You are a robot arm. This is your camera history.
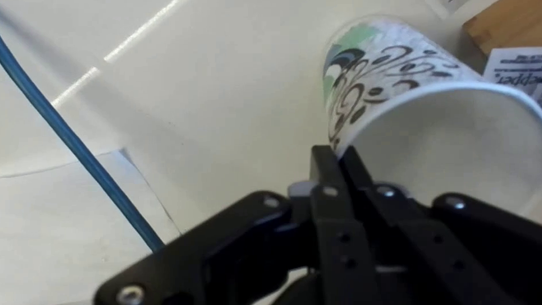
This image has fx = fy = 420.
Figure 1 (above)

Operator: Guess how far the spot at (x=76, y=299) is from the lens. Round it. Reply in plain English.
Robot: It's 18 inches away.
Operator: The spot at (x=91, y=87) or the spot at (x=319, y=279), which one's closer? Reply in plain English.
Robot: The spot at (x=319, y=279) is closest.
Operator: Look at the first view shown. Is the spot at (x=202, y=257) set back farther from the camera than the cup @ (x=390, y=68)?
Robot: no
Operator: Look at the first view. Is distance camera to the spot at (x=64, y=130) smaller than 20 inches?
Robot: yes
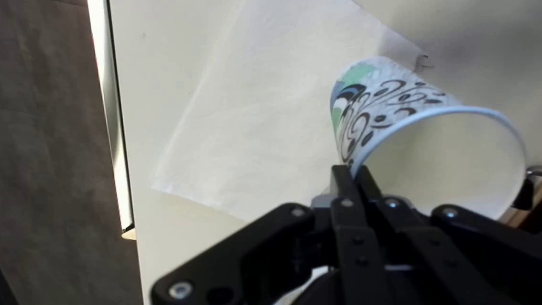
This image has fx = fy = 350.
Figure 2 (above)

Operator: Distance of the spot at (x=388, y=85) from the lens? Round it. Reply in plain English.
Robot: Depth: 7 inches.
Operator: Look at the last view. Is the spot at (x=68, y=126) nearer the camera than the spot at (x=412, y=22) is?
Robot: no
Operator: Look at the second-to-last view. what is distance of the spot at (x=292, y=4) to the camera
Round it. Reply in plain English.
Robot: Roughly 10 inches from the viewpoint.
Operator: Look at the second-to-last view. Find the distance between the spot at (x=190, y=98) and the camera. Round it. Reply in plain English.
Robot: About 11 inches.
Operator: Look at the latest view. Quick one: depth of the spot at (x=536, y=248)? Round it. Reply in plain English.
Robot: That's 4 inches.
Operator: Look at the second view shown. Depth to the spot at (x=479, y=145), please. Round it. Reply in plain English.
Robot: Approximately 7 inches.
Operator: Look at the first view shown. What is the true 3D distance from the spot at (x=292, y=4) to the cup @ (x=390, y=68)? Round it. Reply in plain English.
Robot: Approximately 4 inches.
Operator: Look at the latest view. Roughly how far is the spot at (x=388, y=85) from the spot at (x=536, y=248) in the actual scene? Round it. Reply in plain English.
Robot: roughly 4 inches
